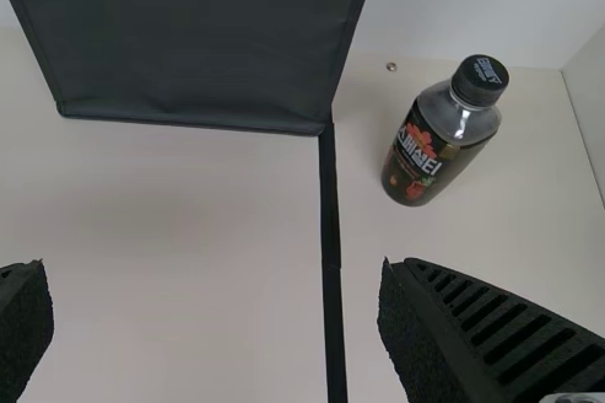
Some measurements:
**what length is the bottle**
16.2 centimeters.

